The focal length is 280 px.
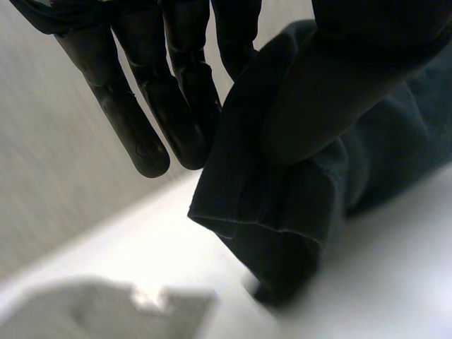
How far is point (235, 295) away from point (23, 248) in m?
0.561

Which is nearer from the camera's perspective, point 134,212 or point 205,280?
point 205,280

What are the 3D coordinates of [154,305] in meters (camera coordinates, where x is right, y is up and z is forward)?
(-0.086, -0.159, 0.327)

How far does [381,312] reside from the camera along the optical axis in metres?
0.216

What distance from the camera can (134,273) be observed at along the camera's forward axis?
41.0 centimetres

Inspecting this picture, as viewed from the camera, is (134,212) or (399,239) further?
(134,212)

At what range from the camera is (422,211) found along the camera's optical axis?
290mm

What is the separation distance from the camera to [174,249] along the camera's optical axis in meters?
0.426

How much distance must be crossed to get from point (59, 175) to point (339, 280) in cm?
60.9

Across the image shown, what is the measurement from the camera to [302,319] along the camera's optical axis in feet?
0.788

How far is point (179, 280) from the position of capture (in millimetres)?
354

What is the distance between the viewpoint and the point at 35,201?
60.8 cm

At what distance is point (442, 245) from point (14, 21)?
2.527 ft

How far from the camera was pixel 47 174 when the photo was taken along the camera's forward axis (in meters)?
0.608

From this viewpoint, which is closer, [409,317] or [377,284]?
[409,317]

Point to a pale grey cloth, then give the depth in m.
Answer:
(107,311), 0.342 m

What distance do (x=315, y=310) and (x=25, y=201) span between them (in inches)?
24.85

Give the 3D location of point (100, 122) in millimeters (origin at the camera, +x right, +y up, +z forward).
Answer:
(-292, 114, 639)
